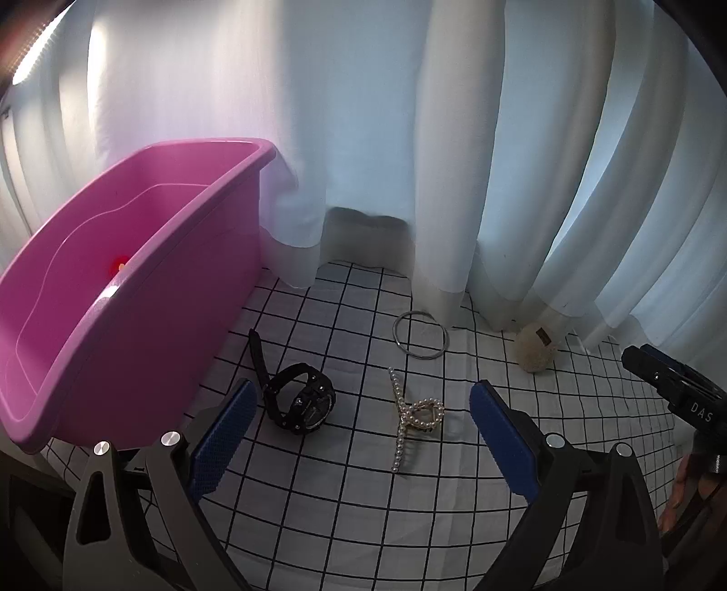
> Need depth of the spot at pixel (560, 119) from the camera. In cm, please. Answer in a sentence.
The distance between the lens and the spot at pixel (560, 119) is 16.3 centimeters.
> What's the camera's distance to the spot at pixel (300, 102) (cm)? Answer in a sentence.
In camera coordinates, the spot at pixel (300, 102) has a depth of 20.1 centimeters.
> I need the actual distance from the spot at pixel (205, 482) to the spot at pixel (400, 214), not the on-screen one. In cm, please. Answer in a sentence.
The straight-line distance between the spot at pixel (205, 482) and the spot at pixel (400, 214) is 35.2 centimeters.
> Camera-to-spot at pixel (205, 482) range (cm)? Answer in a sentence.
The spot at pixel (205, 482) lies at roughly 6.1 centimeters from the camera.
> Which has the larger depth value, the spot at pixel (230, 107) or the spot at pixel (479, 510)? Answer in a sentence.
Depth comparison of the spot at pixel (230, 107) and the spot at pixel (479, 510): the farther is the spot at pixel (230, 107).
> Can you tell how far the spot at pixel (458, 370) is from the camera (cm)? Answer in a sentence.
The spot at pixel (458, 370) has a depth from the camera of 32.4 centimeters.
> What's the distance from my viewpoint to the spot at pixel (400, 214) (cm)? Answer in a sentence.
The distance from the camera to the spot at pixel (400, 214) is 35.4 centimeters.
